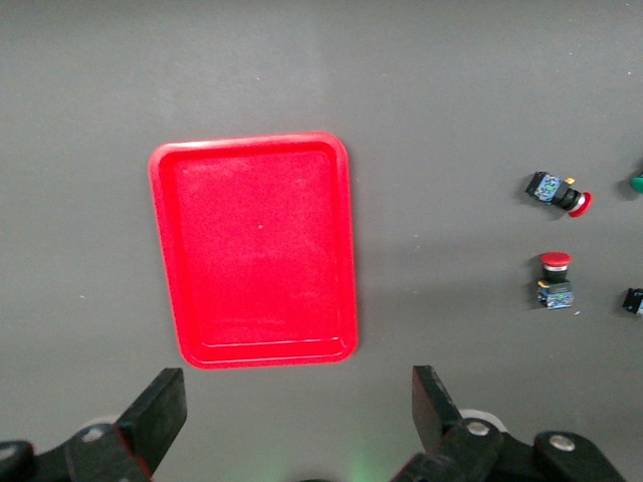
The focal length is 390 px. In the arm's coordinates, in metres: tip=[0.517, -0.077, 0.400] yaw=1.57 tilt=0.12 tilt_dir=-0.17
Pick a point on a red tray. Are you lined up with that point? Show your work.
Red tray: at (253, 210)
Spot straight below the gripper: (323, 231)
Offset right in the image ≈ -0.098 m
Offset up in the image ≈ 0.032 m
Image right, in the arm's axes = (cos(yaw), sin(yaw)) = (cos(1.57), sin(1.57)) = (0.001, 1.000)
Image up, in the arm's axes = (-sin(yaw), cos(yaw)) = (-1.000, 0.001)
Move = offset right * image right + offset up * image up = -0.098 * (0.001, 1.000) + 0.032 * (-1.000, 0.001) = (-0.032, -0.098) m
New position = tip + move = (0.517, -0.077) + (-0.032, -0.098) = (0.485, -0.175) m
Distance to move = sqrt((-0.032)^2 + (-0.098)^2) = 0.103 m
Lined up (within 0.02 m)? 0.103 >= 0.02, so no
